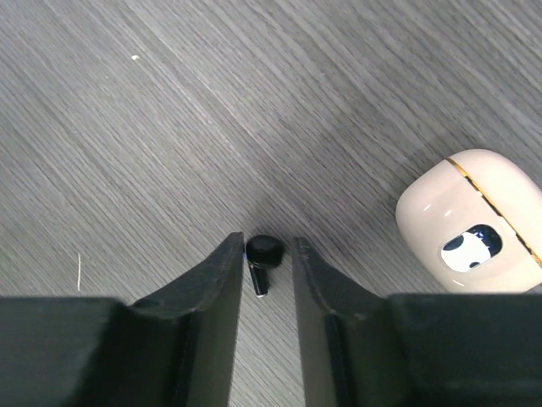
1. how far the black earbud from gripper fingers
Tell me briefly.
Distance from the fingertips to the black earbud: 0.3 centimeters.
2. Measure the gap from the fingertips to the cream case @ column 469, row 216. Use a full sentence.
The distance separating the cream case from the fingertips is 8.0 centimeters.
